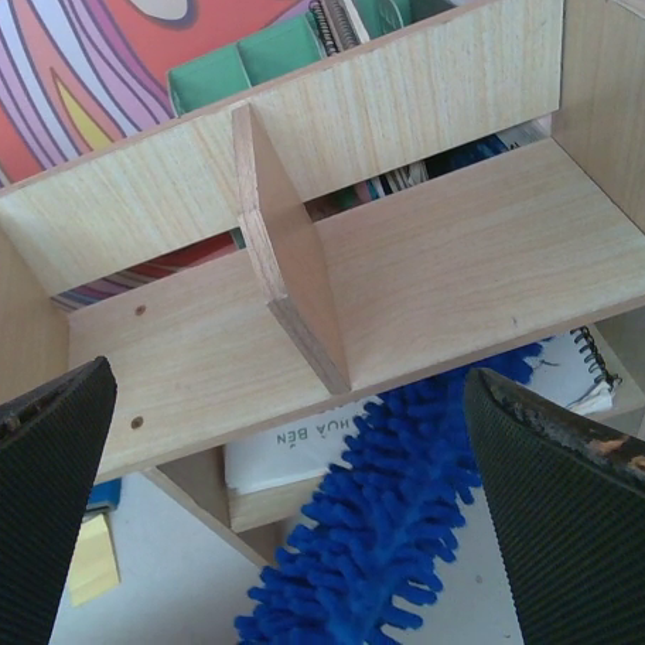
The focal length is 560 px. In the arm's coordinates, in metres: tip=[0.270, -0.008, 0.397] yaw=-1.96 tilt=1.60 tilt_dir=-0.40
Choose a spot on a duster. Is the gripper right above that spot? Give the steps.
Duster: at (409, 519)
Where the gripper would land: (402, 574)
Gap right in the picture ≈ 0.007 m
Gap up in the picture ≈ 0.025 m
Picture right, in the arm's axes = (cos(yaw), sin(yaw)) = (cos(-1.96), sin(-1.96)) = (-0.379, -0.925)
Picture up, in the arm's axes = (-sin(yaw), cos(yaw)) = (0.925, -0.379)
Move = gap right * picture right + gap up * picture up = 0.007 * (-0.379, -0.925) + 0.025 * (0.925, -0.379) = (0.020, -0.016) m
Goal = tip + move = (0.270, -0.008) + (0.020, -0.016) = (0.290, -0.024) m
Length of the move = sqrt(0.020^2 + (-0.016)^2) = 0.026 m
Lined up (within 0.02 m)? 0.026 >= 0.02, so no
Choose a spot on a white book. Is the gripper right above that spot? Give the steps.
White book: at (296, 447)
Where the gripper would land: (402, 574)
Gap right in the picture ≈ -0.080 m
Gap up in the picture ≈ 0.119 m
Picture right, in the arm's axes = (cos(yaw), sin(yaw)) = (cos(-1.96), sin(-1.96)) = (-0.379, -0.925)
Picture up, in the arm's axes = (-sin(yaw), cos(yaw)) = (0.925, -0.379)
Move = gap right * picture right + gap up * picture up = -0.080 * (-0.379, -0.925) + 0.119 * (0.925, -0.379) = (0.140, 0.029) m
Goal = tip + move = (0.270, -0.008) + (0.140, 0.029) = (0.410, 0.021) m
Length of the move = sqrt(0.140^2 + 0.029^2) = 0.143 m
Lined up (within 0.02 m)? 0.143 >= 0.02, so no
